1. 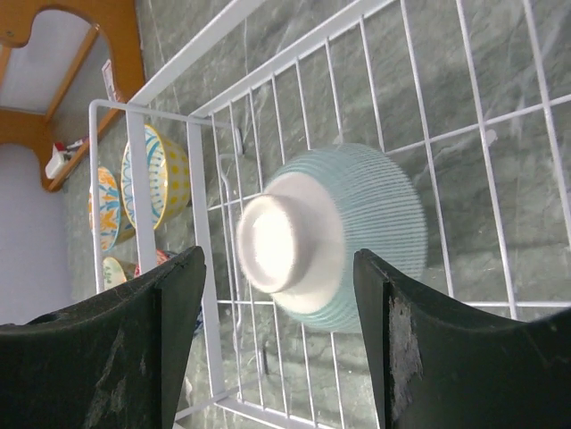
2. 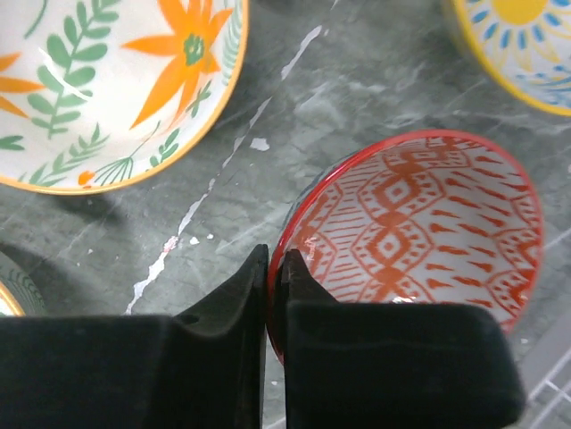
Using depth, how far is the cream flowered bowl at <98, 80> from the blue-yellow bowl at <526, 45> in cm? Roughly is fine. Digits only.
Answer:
20
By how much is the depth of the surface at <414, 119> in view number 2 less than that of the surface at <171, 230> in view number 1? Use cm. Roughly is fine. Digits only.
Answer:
28
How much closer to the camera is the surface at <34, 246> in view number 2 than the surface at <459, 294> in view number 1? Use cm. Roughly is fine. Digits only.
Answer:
4
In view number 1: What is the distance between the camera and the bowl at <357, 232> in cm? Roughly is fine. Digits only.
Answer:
17
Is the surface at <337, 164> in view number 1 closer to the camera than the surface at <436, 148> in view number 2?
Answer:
No.
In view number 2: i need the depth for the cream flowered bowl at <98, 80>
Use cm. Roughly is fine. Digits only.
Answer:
15
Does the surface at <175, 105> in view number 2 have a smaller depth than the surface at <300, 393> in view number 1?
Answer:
Yes.
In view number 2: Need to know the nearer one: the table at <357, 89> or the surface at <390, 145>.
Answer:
surface at <390, 145>
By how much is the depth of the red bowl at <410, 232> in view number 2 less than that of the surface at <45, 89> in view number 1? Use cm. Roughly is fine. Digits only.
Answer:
58
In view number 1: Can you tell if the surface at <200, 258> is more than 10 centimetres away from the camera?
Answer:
Yes.
